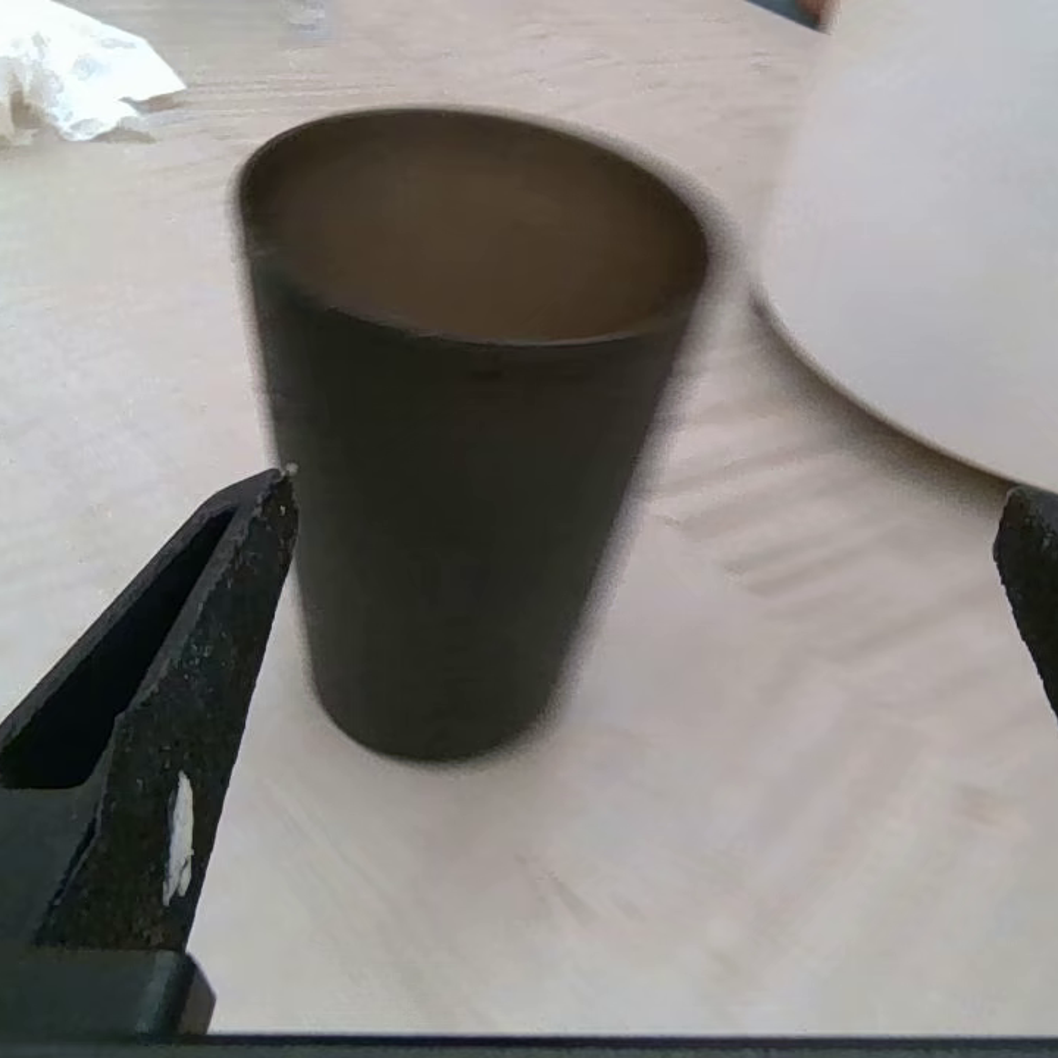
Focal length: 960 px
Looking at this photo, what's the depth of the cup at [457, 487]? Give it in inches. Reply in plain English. The cup at [457, 487] has a depth from the camera of 6.0 inches.
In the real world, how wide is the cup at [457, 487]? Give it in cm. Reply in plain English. The cup at [457, 487] is approximately 7.0 centimetres in width.
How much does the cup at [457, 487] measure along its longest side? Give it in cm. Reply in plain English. The span of the cup at [457, 487] along its longest direction is 12.5 centimetres.
